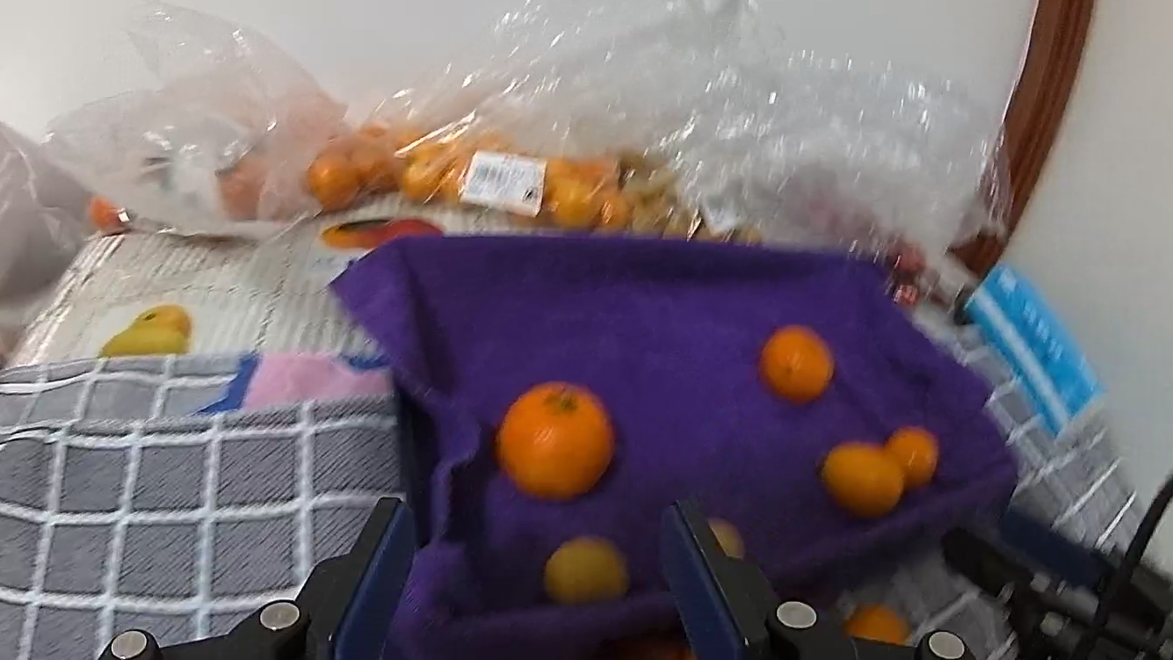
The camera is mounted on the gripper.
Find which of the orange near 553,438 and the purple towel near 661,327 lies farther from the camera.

the purple towel

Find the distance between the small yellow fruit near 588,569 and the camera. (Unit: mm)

166 mm

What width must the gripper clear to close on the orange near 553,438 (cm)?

4 cm

